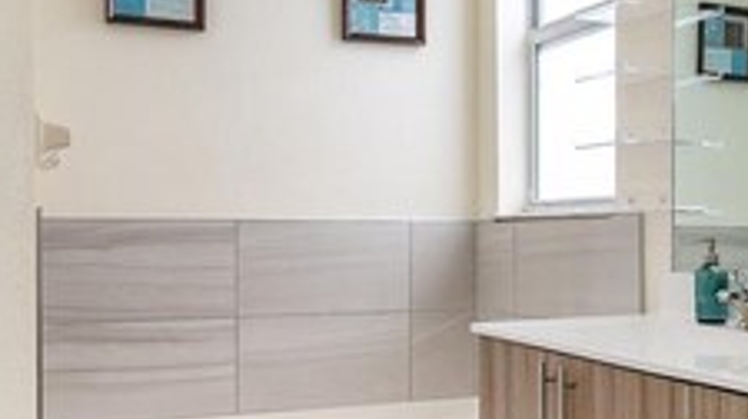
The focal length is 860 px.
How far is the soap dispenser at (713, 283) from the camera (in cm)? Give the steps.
Opposite edges: (713, 240), (710, 325)
Physical size ≈ 18.9 cm
Size in the image = √((713 − 710)² + (325 − 240)²) = 85 px
Depth = focal length × physical size / size in the image = 860 × 18.9 / 85 = 191.2 cm
